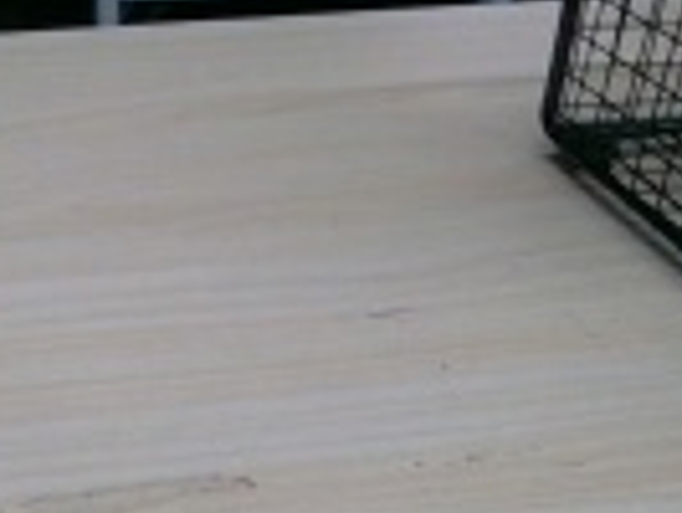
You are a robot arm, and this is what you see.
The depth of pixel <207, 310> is 0.29 metres.
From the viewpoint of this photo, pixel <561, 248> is 0.34 metres away.
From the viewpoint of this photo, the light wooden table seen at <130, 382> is 0.26 metres away.
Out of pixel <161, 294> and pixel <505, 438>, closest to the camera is pixel <505, 438>.
